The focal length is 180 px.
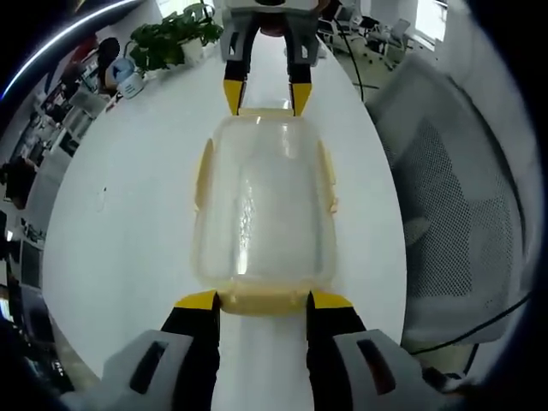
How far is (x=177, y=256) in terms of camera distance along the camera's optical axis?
0.738 feet

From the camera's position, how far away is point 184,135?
316 millimetres

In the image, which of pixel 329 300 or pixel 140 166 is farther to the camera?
pixel 140 166

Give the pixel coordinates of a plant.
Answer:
(171, 33)

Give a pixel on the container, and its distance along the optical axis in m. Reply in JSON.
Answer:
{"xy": [261, 205], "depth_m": 0.161}

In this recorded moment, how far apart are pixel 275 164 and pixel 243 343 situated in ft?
0.691

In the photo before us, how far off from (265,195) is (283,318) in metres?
0.143

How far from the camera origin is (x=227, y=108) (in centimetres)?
33.3

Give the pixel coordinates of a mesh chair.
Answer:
(445, 196)

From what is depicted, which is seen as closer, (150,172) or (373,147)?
(373,147)

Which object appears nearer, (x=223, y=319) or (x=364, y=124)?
(x=223, y=319)

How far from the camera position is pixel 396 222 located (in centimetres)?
21.0

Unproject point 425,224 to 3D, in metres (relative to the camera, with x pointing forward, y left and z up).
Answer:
(0.198, -0.231, -0.025)

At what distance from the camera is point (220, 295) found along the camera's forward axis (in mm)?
103

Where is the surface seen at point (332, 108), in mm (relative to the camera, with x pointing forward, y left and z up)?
(305, -122, 196)

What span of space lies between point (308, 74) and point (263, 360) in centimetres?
32.7

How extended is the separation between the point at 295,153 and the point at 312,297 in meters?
0.135

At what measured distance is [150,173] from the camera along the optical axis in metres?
0.291

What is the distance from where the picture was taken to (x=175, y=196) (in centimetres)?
26.3

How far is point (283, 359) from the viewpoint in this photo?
0.162m
